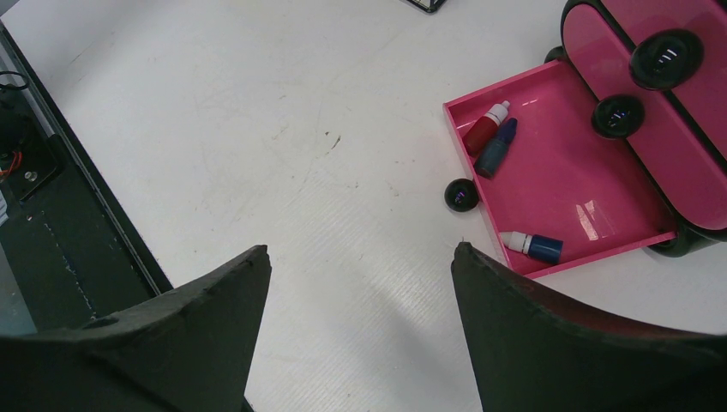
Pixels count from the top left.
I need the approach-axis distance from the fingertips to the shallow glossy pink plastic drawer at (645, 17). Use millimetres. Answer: 136 mm.
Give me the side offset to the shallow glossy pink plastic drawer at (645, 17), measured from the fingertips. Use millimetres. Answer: Right 162 mm.
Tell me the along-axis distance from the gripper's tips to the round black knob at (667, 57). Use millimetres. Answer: 99 mm.
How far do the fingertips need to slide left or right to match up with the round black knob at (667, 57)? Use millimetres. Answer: Right 157 mm.
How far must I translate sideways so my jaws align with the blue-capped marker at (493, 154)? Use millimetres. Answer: Right 117 mm.
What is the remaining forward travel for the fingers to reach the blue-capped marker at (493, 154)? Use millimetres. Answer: 166 mm.
